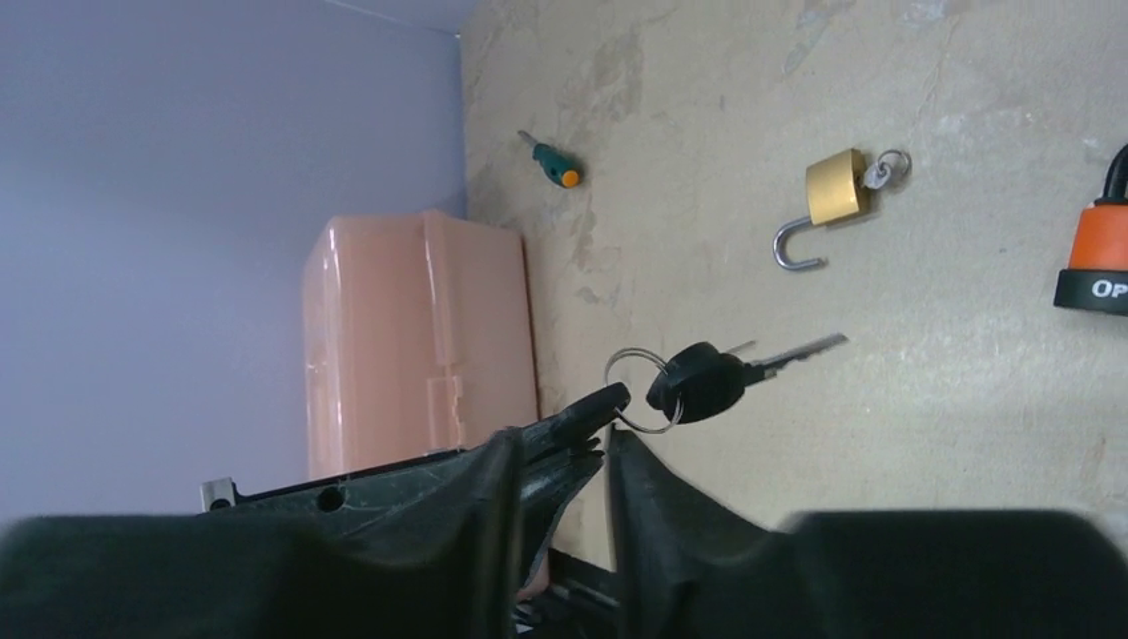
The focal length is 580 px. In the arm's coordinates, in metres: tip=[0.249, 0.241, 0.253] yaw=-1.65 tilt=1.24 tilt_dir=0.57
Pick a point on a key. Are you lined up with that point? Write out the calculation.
Key: at (706, 378)
Going straight down, the gripper lands at: (1013, 393)
Gap right in the image ≈ 0.019 m, ignoring height (the point only appears left of the landing spot because of the viewpoint)
Gap up in the image ≈ 0.014 m
Image right, in the arm's axes = (cos(yaw), sin(yaw)) = (cos(-1.65), sin(-1.65)) = (-0.079, -0.997)
Image up, in the arm's axes = (-sin(yaw), cos(yaw)) = (0.997, -0.079)
Move = gap right · image right + gap up · image up = 0.019 · (-0.079, -0.997) + 0.014 · (0.997, -0.079) = (0.012, -0.020) m
Goal = tip + move = (0.249, 0.241) + (0.012, -0.020) = (0.261, 0.221) m
Length of the move = √(0.012² + (-0.020)²) = 0.023 m
Lined up (within 0.02 m)? 0.023 ≥ 0.02, so no
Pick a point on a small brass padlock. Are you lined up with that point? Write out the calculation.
Small brass padlock: at (840, 176)
Going straight down, the gripper lands at: (1013, 393)
Gap right in the image ≈ -0.074 m
Gap up in the image ≈ 0.119 m
Image right, in the arm's axes = (cos(yaw), sin(yaw)) = (cos(-1.65), sin(-1.65)) = (-0.079, -0.997)
Image up, in the arm's axes = (-sin(yaw), cos(yaw)) = (0.997, -0.079)
Move = gap right · image right + gap up · image up = -0.074 · (-0.079, -0.997) + 0.119 · (0.997, -0.079) = (0.124, 0.064) m
Goal = tip + move = (0.249, 0.241) + (0.124, 0.064) = (0.373, 0.305) m
Length of the move = √(0.124² + 0.064²) = 0.140 m
Lined up (within 0.02 m)? 0.140 ≥ 0.02, so no
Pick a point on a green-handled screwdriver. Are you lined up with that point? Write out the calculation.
Green-handled screwdriver: at (562, 169)
Going straight down, the gripper lands at: (1013, 393)
Gap right in the image ≈ -0.352 m
Gap up in the image ≈ 0.194 m
Image right, in the arm's axes = (cos(yaw), sin(yaw)) = (cos(-1.65), sin(-1.65)) = (-0.079, -0.997)
Image up, in the arm's axes = (-sin(yaw), cos(yaw)) = (0.997, -0.079)
Move = gap right · image right + gap up · image up = -0.352 · (-0.079, -0.997) + 0.194 · (0.997, -0.079) = (0.221, 0.336) m
Goal = tip + move = (0.249, 0.241) + (0.221, 0.336) = (0.470, 0.577) m
Length of the move = √(0.221² + 0.336²) = 0.402 m
Lined up (within 0.02 m)? 0.402 ≥ 0.02, so no
